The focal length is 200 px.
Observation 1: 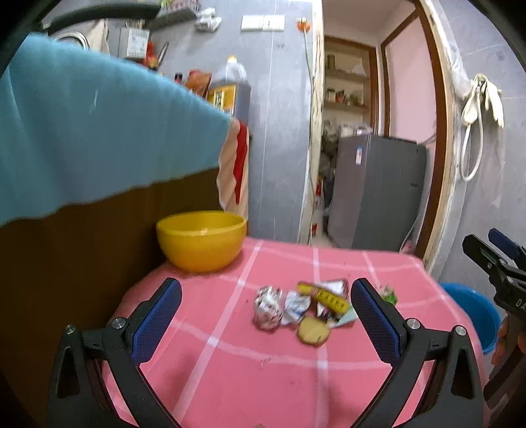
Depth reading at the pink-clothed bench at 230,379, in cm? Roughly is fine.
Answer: 13
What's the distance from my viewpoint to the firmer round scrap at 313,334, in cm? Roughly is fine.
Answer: 18
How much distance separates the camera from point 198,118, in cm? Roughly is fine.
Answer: 23
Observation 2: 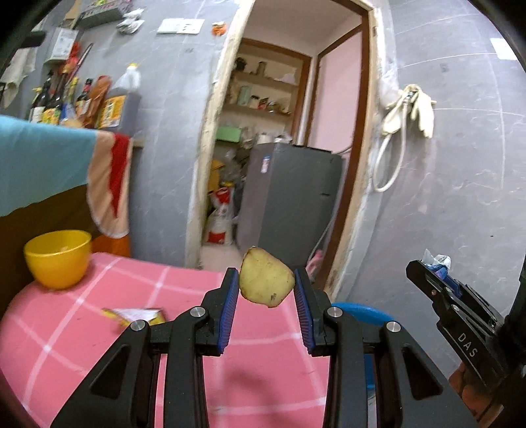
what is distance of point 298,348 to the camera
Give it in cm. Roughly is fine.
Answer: 21
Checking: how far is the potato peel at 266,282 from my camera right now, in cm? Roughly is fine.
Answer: 11
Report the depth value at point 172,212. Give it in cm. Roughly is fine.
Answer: 68
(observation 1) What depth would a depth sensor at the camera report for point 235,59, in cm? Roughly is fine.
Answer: 48
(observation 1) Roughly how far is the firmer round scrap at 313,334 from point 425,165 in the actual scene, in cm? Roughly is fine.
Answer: 136
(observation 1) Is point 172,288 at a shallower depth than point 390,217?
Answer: Yes.
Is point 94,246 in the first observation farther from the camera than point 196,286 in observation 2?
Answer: No.
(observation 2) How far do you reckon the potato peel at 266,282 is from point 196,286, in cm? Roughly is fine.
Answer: 26
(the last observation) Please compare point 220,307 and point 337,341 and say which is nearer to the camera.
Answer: point 337,341
